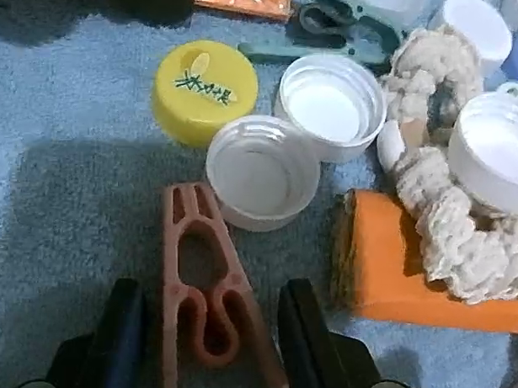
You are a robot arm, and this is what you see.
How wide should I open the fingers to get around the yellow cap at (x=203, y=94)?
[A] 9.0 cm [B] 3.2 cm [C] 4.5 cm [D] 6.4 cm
[B]

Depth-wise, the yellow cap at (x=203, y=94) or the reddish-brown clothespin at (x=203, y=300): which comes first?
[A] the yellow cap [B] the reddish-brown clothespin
[B]

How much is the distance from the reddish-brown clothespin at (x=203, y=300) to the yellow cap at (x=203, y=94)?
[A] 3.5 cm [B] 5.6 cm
[B]

